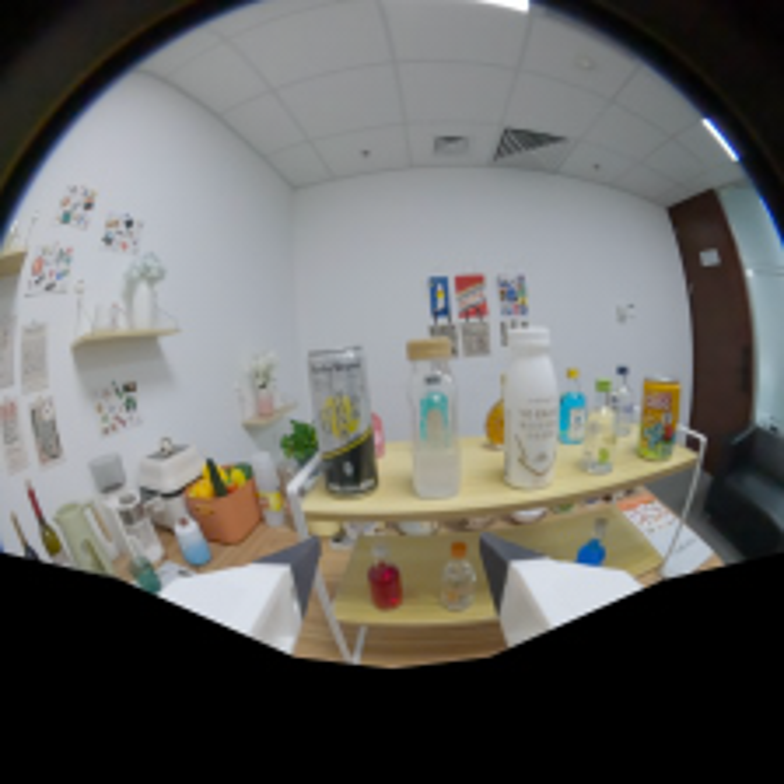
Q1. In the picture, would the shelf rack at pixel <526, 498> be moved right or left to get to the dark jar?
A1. Left

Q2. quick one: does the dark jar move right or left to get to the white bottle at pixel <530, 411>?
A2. Right

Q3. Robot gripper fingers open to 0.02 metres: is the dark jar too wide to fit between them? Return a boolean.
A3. True

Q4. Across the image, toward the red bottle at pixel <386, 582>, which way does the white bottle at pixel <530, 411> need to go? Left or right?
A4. Left

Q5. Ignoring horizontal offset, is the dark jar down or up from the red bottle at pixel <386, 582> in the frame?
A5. Up

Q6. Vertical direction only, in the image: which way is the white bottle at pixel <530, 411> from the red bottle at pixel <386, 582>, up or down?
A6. Up

